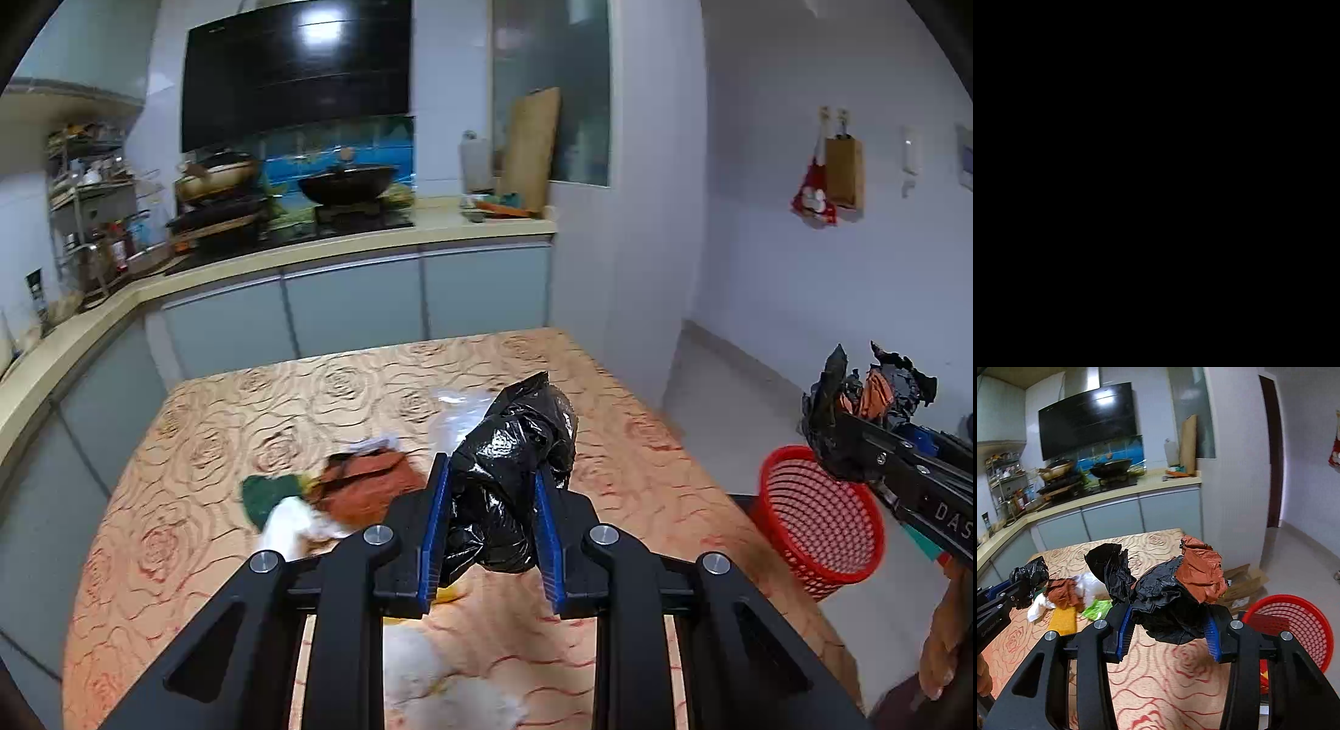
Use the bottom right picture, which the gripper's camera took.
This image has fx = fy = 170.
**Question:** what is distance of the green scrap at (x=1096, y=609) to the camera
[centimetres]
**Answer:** 30.6cm

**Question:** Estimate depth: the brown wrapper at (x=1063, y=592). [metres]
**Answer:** 0.309m

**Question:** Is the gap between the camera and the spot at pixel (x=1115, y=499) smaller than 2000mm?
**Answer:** Yep

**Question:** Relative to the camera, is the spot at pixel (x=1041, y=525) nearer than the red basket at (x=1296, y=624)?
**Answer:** Nope

